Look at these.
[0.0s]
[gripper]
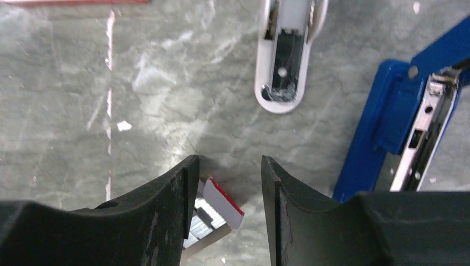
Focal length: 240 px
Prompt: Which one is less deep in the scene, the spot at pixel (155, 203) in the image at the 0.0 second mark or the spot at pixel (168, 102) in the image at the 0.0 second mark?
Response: spot at pixel (155, 203) in the image at the 0.0 second mark

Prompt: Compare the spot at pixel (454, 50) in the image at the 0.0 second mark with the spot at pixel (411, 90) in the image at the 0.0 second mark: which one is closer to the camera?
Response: spot at pixel (454, 50) in the image at the 0.0 second mark

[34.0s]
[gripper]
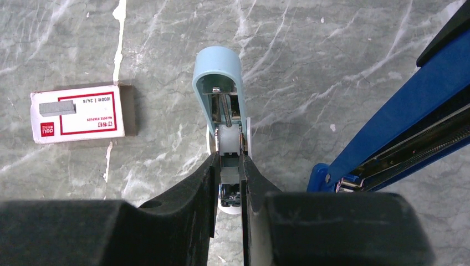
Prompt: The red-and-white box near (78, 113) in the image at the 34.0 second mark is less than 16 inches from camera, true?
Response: Yes.

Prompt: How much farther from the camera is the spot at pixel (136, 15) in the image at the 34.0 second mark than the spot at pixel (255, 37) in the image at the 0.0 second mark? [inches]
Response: 1.9

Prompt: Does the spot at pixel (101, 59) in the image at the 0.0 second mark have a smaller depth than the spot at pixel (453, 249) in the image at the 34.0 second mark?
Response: Yes.

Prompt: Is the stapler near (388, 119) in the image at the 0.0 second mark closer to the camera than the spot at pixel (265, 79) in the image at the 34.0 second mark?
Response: Yes.

